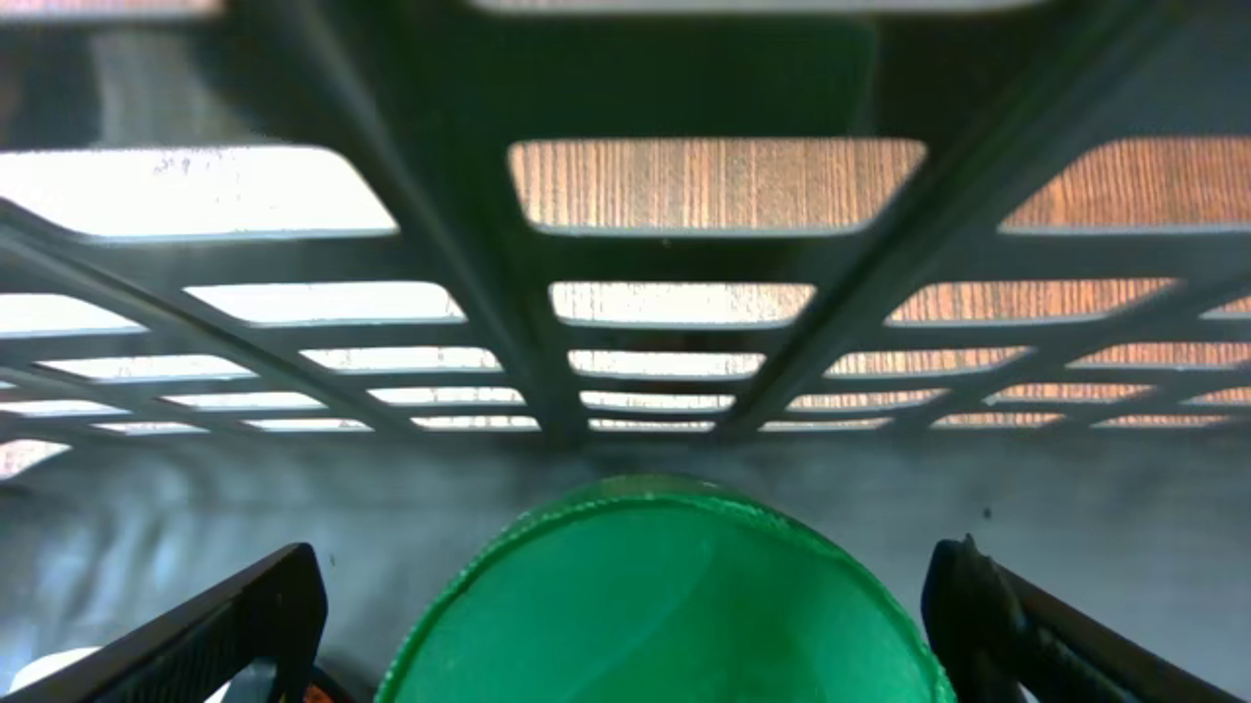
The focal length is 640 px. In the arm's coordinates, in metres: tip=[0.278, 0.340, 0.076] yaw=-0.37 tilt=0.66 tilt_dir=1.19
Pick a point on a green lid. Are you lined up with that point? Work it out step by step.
Green lid: at (653, 594)
Spot straight below the gripper: (619, 577)
Gap right in the image ≈ 0.004 m
Gap up in the image ≈ 0.001 m
Image right, in the arm's axes = (cos(yaw), sin(yaw)) = (cos(-0.37), sin(-0.37)) = (0.932, -0.362)
Image up, in the arm's axes = (-sin(yaw), cos(yaw)) = (0.362, 0.932)
Move = gap right × image right + gap up × image up = 0.004 × (0.932, -0.362) + 0.001 × (0.362, 0.932) = (0.004, -0.001) m
Goal = tip + move = (0.278, 0.340) + (0.004, -0.001) = (0.282, 0.339) m
Distance to move = √(0.004² + (-0.001)²) = 0.004 m
Lined up (within 0.02 m)? 0.004 < 0.02, so yes
